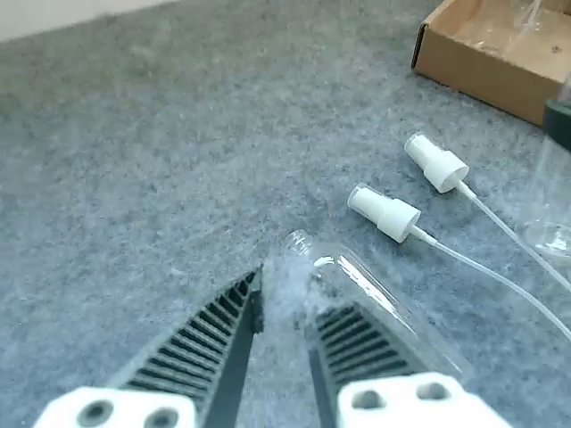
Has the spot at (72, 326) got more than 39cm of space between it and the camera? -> no
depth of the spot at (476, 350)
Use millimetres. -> The depth is 210mm.
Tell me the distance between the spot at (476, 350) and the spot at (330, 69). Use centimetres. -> They're about 24.1cm apart.
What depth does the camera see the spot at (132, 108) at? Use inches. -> Its depth is about 13.1in.
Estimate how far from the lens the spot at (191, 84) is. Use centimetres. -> Maybe 34.5cm.
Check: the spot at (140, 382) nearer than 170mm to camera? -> yes
